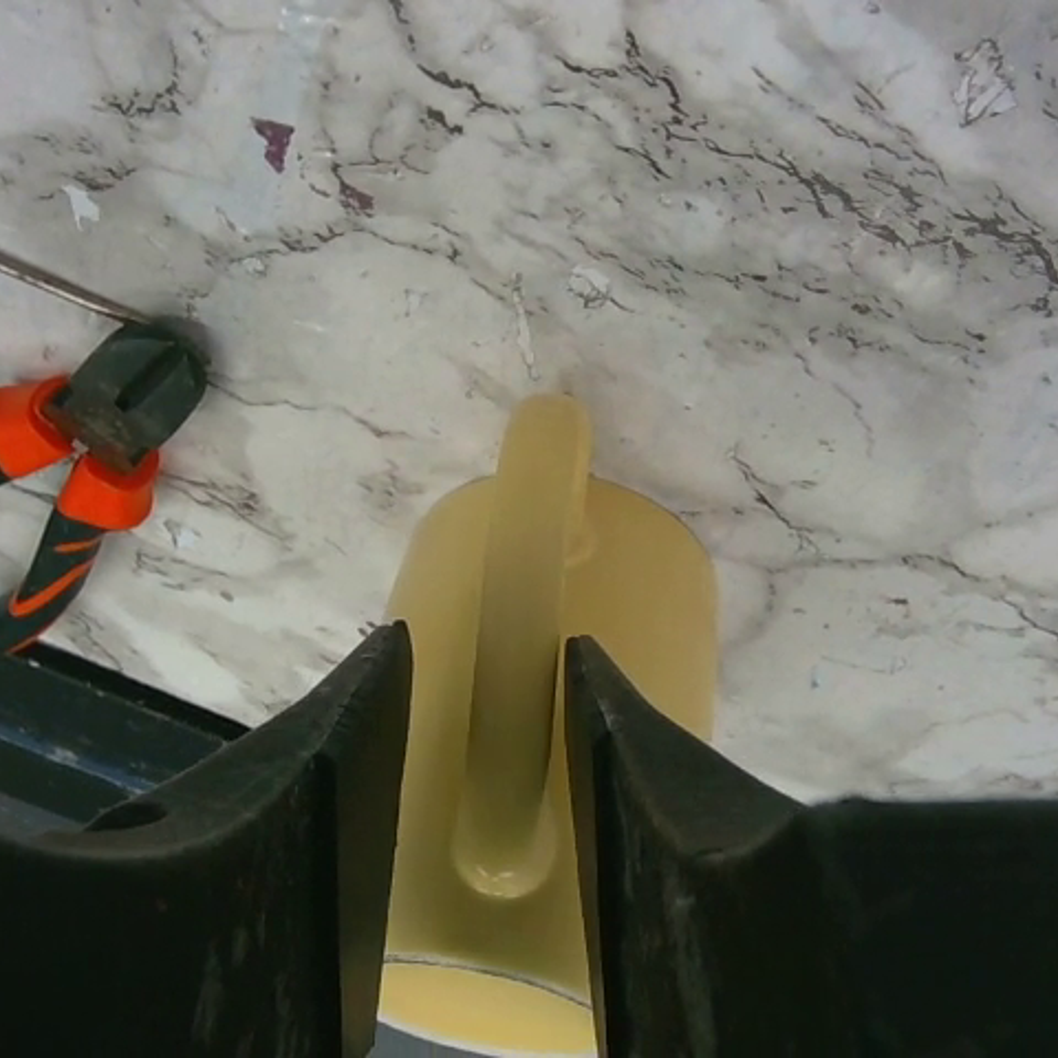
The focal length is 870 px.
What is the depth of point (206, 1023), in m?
0.062
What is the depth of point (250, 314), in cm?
18.1
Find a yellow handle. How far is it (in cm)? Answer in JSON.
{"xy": [503, 843], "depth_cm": 13.7}
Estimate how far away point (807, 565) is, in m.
0.204
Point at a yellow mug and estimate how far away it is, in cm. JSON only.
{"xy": [534, 556], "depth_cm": 14.5}
